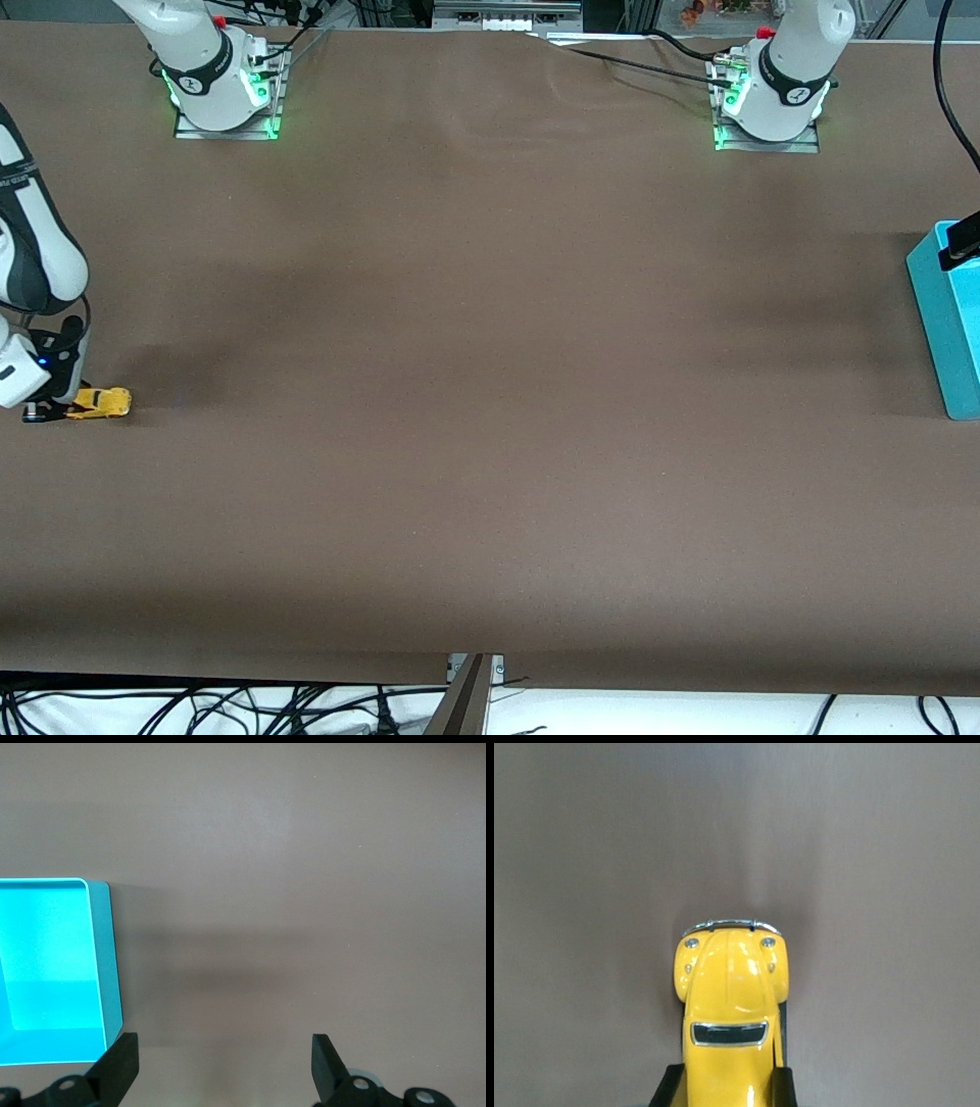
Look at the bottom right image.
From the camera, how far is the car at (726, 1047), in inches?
5.8 in
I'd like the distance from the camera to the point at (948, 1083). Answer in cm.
18.6 cm
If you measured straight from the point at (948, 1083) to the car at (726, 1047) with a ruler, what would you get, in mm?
117 mm
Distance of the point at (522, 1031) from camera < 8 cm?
no
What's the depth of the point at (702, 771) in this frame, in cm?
17.0 cm
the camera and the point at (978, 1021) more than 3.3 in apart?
yes
